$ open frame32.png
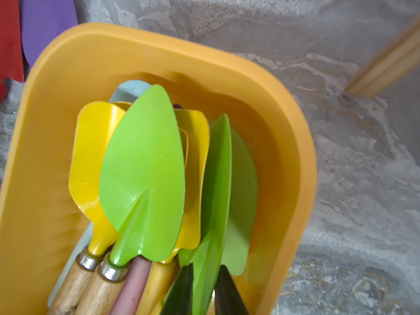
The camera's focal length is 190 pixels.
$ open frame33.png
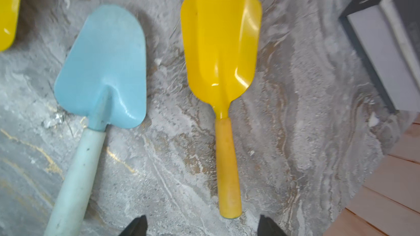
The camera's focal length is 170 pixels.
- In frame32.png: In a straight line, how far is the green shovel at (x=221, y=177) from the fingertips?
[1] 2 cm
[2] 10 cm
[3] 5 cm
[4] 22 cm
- [3] 5 cm
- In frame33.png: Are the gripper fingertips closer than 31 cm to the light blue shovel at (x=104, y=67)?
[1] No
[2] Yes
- [2] Yes
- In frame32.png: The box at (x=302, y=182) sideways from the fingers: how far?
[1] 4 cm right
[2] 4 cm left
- [1] 4 cm right
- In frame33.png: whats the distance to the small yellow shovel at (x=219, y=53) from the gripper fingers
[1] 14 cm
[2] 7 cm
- [1] 14 cm
